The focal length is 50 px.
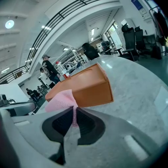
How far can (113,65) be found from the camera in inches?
10.90

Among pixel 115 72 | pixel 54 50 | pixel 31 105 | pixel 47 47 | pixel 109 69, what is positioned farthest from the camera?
pixel 54 50

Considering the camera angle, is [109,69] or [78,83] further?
[109,69]

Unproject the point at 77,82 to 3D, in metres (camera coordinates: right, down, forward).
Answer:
(-0.020, -0.004, 0.151)

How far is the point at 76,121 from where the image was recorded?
9.8cm

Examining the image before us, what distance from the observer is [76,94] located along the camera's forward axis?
0.402ft

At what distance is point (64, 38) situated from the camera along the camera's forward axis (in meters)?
2.281

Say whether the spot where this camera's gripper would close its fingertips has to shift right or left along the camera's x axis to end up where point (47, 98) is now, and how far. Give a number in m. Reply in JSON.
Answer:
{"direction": "left", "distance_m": 0.121}

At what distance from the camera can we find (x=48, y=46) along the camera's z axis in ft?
5.887

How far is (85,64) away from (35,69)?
4.491m

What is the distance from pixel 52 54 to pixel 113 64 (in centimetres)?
462.3

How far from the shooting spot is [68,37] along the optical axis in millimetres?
2371

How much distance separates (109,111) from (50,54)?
14.840 feet

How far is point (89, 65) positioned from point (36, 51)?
3.986 meters

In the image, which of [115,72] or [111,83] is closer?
[111,83]

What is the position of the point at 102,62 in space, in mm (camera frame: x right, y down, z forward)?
(176, -200, 445)

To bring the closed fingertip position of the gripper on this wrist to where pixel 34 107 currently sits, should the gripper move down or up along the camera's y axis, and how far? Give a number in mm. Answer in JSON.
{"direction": "down", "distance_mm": 21}

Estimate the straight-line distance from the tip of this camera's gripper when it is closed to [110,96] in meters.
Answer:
0.092

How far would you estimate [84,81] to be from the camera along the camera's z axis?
13.5cm

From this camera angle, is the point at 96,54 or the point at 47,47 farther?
the point at 47,47

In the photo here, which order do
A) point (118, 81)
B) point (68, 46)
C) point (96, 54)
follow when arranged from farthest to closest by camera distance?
point (68, 46) → point (96, 54) → point (118, 81)

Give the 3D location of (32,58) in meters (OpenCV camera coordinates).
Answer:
(-3.841, -1.979, 2.338)

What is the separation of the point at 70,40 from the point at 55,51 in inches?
58.06

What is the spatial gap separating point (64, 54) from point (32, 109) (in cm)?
295.5

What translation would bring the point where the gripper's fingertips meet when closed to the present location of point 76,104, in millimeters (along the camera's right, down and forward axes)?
(8, -3, 4)

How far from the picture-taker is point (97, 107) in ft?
0.420

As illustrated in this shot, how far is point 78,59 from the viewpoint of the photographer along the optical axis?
2.094m
